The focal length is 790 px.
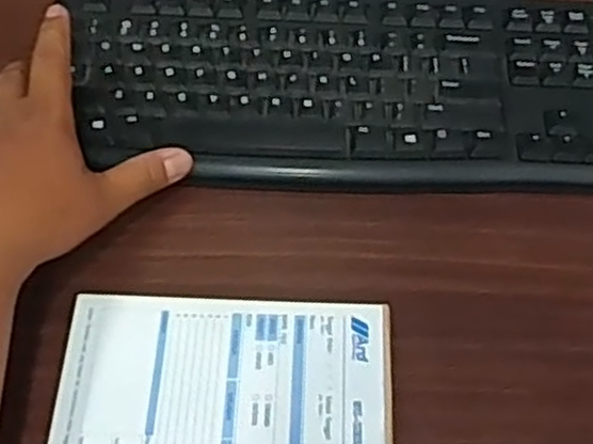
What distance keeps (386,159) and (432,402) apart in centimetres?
14.5

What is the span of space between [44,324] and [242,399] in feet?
0.379

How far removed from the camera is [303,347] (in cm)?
41.3

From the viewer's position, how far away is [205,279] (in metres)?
0.435

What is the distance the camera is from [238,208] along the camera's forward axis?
459 millimetres

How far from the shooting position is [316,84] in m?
0.488

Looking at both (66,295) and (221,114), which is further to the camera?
(221,114)

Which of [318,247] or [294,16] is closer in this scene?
[318,247]

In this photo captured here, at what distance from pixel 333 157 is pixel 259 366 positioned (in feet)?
0.440

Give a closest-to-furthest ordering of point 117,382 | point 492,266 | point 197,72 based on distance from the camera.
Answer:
point 117,382 < point 492,266 < point 197,72

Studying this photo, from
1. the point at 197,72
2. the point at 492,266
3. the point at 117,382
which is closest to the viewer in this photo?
the point at 117,382

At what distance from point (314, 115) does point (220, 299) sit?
128 millimetres

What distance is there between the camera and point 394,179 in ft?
1.519

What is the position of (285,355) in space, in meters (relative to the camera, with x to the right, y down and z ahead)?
(-0.006, 0.070, 0.410)

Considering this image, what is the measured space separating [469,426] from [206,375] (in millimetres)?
137

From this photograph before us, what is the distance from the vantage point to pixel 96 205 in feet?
1.354

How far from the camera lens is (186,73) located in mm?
491

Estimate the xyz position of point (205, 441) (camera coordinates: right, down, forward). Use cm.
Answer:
(-4.5, 10.7, 38.6)

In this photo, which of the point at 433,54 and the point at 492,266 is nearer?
the point at 492,266

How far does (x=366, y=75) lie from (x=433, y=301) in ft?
0.500

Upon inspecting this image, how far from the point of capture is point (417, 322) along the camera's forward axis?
422 mm

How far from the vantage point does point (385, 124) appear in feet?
1.551

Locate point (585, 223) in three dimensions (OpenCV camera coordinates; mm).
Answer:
(168, 1, 454)
